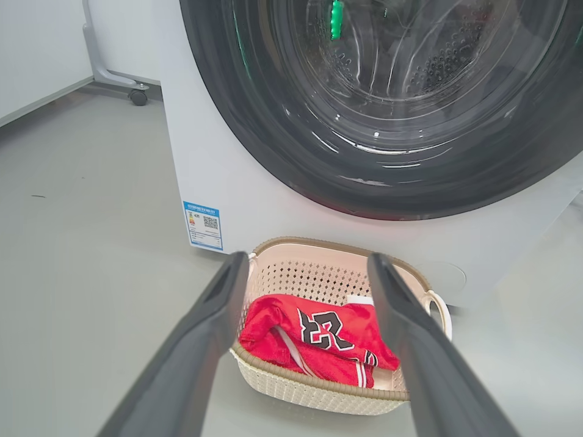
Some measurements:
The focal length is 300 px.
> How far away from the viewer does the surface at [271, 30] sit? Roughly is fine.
14 inches
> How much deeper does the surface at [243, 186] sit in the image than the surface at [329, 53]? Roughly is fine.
4 inches
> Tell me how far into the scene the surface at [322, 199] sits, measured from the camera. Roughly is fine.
17 inches
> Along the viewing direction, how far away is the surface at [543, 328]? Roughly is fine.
22 inches
